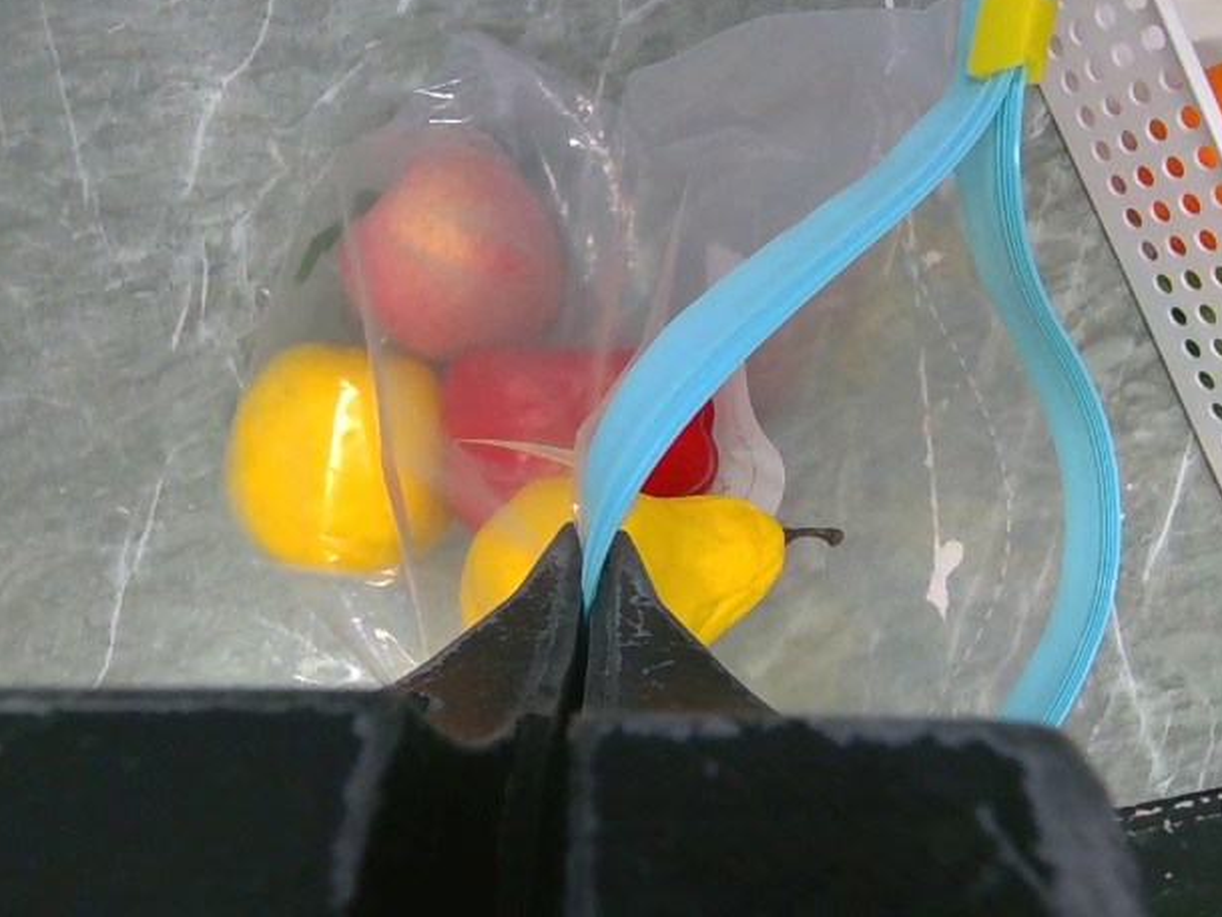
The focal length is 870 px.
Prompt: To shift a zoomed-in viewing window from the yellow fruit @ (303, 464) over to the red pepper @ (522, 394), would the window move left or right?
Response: right

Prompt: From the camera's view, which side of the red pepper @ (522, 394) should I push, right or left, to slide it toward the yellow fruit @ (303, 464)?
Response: right

